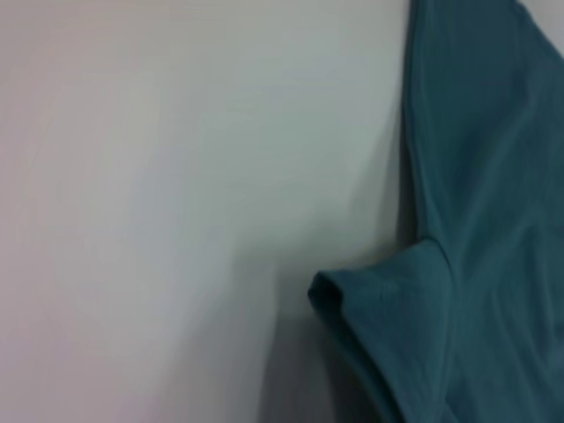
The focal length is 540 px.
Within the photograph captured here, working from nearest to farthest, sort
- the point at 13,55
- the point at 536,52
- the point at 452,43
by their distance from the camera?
the point at 13,55, the point at 452,43, the point at 536,52

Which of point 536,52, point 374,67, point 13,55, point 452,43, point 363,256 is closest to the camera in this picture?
point 13,55

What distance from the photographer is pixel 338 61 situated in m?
0.328

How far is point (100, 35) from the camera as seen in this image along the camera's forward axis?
0.229m

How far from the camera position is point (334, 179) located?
291 millimetres

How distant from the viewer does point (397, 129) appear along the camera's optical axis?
0.347 metres

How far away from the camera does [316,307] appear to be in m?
0.251

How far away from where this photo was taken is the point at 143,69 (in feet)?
0.779

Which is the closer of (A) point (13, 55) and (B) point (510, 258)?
(A) point (13, 55)

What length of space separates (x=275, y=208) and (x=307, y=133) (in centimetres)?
5.3

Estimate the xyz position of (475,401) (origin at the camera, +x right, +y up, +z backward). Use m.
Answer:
(0.112, -0.106, -0.307)

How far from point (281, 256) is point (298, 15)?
0.149m

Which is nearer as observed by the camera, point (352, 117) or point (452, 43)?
point (352, 117)

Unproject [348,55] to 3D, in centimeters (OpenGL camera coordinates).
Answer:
(4.5, 10.1, -33.8)

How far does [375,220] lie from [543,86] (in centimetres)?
36.0

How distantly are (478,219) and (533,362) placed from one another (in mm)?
100

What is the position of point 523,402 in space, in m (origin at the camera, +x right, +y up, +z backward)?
(0.152, -0.116, -0.335)

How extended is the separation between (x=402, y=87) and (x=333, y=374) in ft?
0.674

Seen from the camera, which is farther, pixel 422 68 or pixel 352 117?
pixel 422 68

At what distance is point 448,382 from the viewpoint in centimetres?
30.3

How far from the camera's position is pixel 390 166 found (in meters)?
0.329

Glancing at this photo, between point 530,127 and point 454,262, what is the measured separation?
229mm

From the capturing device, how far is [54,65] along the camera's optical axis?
21.2cm
